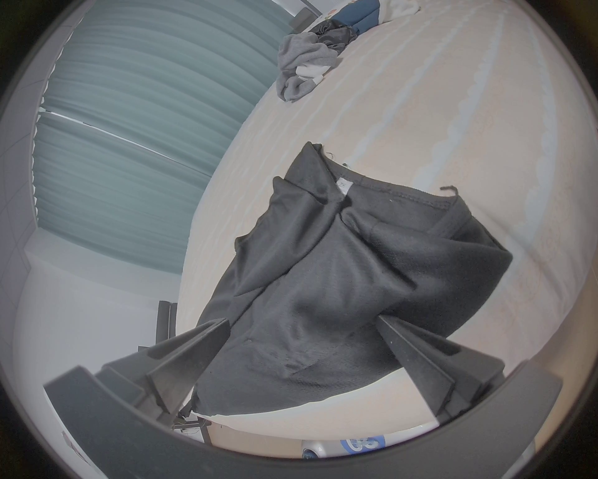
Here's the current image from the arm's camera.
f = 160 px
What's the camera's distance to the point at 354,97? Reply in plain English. That's 0.17 m.
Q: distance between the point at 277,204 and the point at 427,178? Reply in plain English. Around 0.16 m.
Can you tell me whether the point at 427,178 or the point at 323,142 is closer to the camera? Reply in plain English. The closer one is the point at 427,178.
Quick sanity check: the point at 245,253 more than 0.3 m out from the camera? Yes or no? no
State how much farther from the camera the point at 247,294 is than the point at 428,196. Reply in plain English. It's 0.11 m farther away.
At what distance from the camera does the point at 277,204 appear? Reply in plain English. 0.20 m or so.
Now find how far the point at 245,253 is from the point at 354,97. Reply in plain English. Just about 0.27 m.
